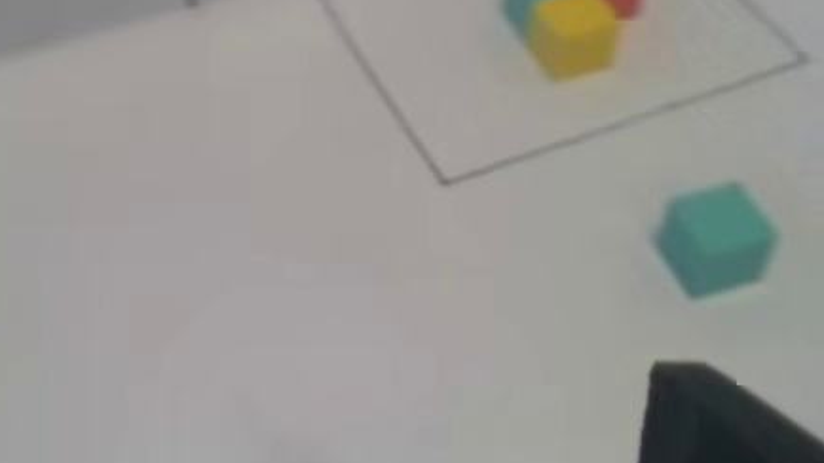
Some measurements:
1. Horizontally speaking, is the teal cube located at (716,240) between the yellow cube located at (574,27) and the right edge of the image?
yes
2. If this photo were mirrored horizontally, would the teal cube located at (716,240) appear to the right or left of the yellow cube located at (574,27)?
left
